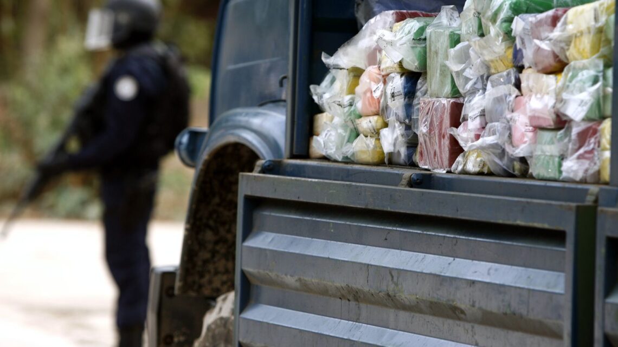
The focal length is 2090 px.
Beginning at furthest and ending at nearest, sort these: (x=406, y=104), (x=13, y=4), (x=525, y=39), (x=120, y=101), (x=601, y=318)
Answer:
(x=13, y=4)
(x=120, y=101)
(x=406, y=104)
(x=525, y=39)
(x=601, y=318)

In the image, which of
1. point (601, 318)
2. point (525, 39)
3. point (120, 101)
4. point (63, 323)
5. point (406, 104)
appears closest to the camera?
point (601, 318)

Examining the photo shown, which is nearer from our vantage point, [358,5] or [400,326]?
[400,326]

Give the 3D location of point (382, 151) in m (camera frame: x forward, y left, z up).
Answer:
(5.91, -0.21, 0.06)

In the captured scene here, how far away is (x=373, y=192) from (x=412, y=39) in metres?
0.51

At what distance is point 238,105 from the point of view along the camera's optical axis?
8.10 meters

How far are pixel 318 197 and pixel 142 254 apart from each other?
6.93 m

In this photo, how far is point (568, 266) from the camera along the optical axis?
4133 mm

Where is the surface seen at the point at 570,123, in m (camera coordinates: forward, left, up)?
(4.49, -0.56, 0.11)

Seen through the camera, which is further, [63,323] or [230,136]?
[63,323]

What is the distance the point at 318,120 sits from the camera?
21.0 feet

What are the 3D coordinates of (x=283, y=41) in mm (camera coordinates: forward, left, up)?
(7492, 91, 473)

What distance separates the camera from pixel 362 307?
5.49m

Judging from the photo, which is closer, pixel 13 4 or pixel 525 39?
pixel 525 39

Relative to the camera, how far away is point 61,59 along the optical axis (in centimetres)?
3294

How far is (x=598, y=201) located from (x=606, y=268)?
167 millimetres

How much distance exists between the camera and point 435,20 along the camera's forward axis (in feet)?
18.4

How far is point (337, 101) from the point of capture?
623 cm

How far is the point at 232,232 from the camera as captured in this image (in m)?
8.05

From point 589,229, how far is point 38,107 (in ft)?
92.6

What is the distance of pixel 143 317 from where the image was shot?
12.3 metres

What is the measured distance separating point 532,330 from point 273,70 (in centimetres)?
329

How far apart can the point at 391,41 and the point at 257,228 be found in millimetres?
876
